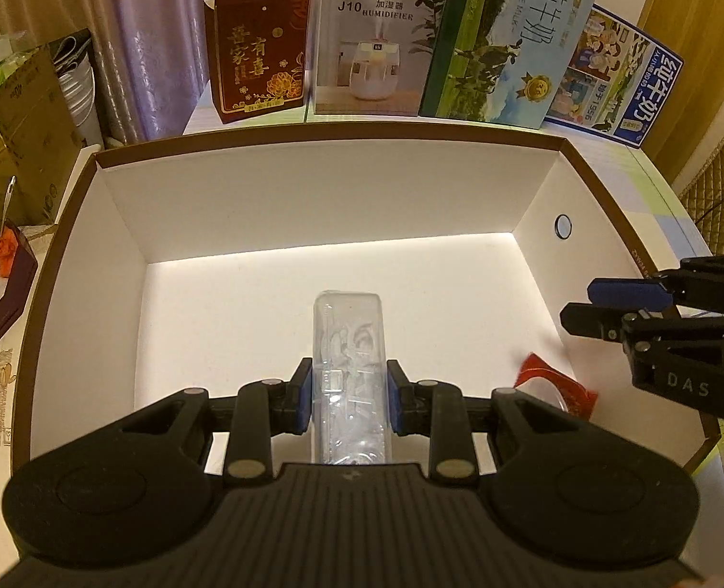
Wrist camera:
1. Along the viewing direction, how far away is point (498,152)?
~23.1cm
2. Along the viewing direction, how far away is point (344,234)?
~28.1cm
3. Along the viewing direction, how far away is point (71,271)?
~14.2cm
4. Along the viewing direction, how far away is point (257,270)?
~27.0cm
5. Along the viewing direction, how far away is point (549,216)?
~26.7cm
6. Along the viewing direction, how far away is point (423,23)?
~30.4cm
